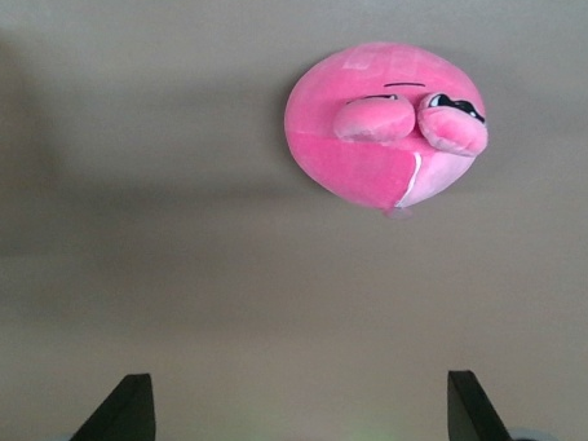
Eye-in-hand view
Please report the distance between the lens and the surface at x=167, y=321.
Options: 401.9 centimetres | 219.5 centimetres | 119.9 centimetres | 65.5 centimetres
65.5 centimetres
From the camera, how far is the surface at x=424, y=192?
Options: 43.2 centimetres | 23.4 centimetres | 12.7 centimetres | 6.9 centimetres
43.2 centimetres
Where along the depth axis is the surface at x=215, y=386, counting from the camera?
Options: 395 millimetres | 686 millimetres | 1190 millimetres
686 millimetres
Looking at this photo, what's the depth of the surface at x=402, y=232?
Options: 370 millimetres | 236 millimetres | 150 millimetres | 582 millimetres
582 millimetres
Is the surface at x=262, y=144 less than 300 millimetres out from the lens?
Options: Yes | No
No
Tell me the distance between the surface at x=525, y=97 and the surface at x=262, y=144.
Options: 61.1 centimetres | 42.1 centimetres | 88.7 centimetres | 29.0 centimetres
29.0 centimetres
